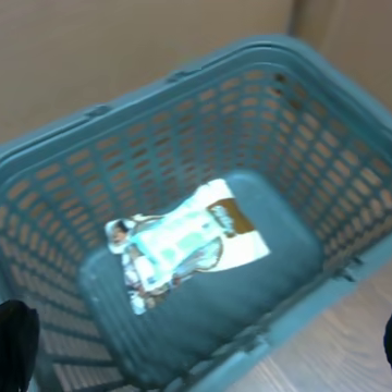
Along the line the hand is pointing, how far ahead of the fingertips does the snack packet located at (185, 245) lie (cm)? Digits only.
36.0

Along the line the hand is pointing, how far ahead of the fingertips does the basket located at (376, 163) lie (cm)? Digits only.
31.6

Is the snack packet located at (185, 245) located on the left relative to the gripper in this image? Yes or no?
Yes

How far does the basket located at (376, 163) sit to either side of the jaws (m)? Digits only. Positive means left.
-0.203

